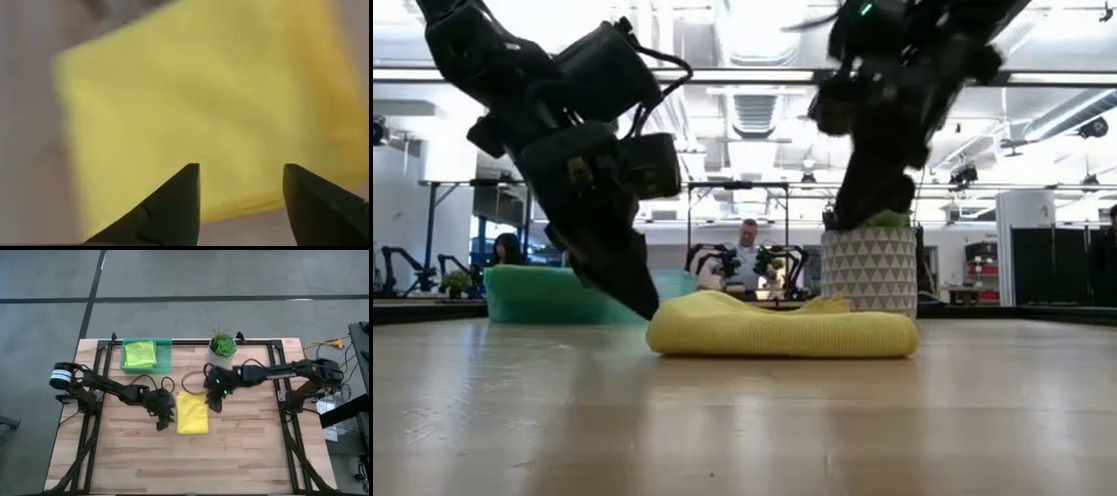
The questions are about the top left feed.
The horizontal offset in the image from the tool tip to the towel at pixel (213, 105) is 1.5 centimetres to the left.
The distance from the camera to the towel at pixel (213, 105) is 20.5 centimetres.
